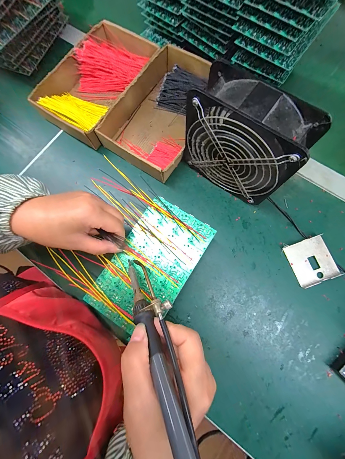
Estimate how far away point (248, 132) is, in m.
0.244
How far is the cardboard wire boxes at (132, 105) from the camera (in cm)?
36.7
